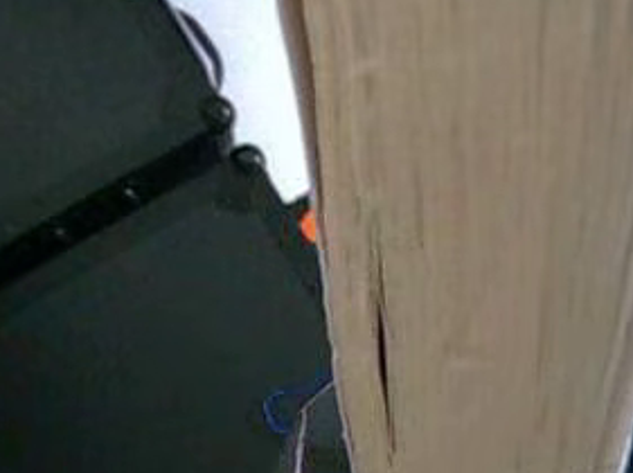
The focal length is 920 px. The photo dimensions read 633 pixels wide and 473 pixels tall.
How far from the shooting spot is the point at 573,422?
0.189 feet

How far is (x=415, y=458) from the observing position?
0.200ft

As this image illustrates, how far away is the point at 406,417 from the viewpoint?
60mm

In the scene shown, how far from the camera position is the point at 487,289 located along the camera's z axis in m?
0.06

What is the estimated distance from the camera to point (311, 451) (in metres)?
0.08

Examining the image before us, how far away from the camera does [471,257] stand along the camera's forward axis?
0.181 ft
